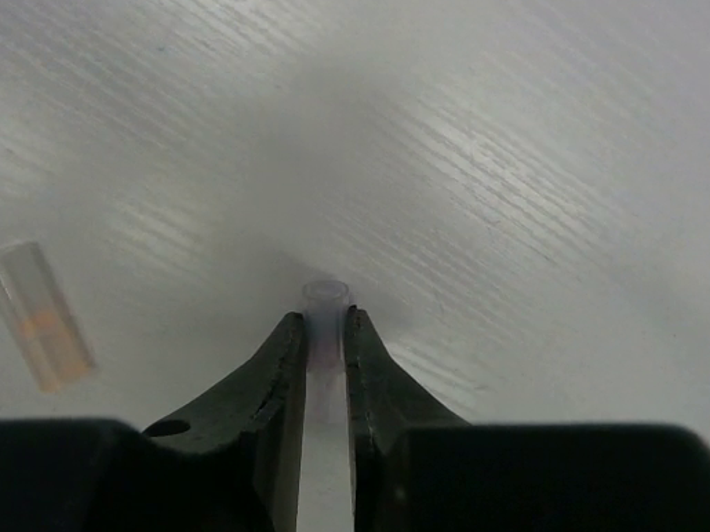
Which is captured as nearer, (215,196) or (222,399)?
(222,399)

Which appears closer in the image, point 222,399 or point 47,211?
point 222,399

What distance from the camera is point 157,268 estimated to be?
145mm

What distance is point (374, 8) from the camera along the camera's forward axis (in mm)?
131

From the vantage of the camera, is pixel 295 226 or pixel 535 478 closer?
pixel 535 478

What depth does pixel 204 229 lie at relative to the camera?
143 millimetres

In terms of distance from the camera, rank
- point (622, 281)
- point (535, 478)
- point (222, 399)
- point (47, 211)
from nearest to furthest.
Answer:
point (535, 478)
point (222, 399)
point (47, 211)
point (622, 281)

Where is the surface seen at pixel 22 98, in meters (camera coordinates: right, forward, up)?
(-0.081, 0.129, 0.041)

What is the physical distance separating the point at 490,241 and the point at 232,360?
8.0 cm

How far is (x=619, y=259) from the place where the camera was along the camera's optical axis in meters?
0.158

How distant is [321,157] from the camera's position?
0.462ft

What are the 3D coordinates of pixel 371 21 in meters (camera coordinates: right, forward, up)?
(0.004, 0.132, 0.060)

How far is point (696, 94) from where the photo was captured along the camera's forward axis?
0.145m

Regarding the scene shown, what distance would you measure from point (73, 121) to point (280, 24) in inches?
2.22

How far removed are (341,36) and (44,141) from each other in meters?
0.078

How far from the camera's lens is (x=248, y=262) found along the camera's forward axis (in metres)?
0.147

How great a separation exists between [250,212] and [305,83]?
3.6 centimetres

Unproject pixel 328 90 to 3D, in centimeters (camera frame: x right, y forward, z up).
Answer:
(-0.7, 13.6, 4.4)

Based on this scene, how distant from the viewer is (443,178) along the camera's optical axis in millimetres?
146

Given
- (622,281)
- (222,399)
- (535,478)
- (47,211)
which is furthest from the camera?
(622,281)

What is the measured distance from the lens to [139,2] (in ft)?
0.411

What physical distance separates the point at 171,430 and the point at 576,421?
0.462ft

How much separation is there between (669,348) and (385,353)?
108 mm
